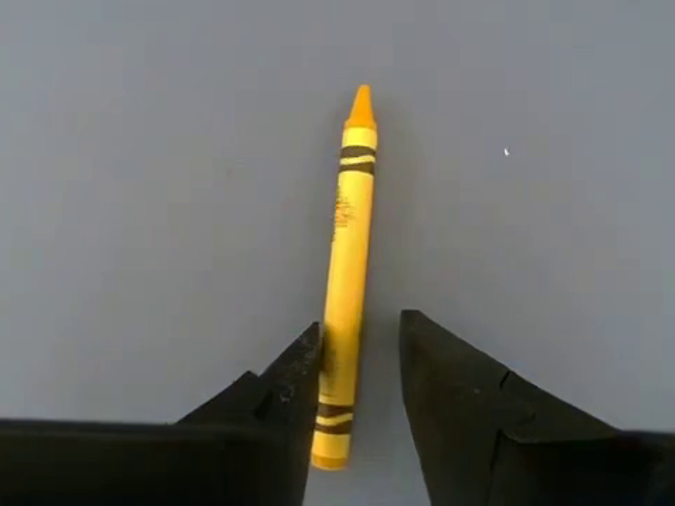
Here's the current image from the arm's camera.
What distance is the yellow crayon at 343,267 from the camera at?

11 cm.

What distance is the spot at pixel 511,243 from the camera at?

11 cm.

What distance is the spot at pixel 104,449 from the camera at?

3 cm.

What distance is the spot at pixel 402,352 from the camera at?

10 cm.

What distance is the spot at pixel 505,397 from the camera at?

7 cm.

What distance is the spot at pixel 262,217 from the camera at?

12 cm.

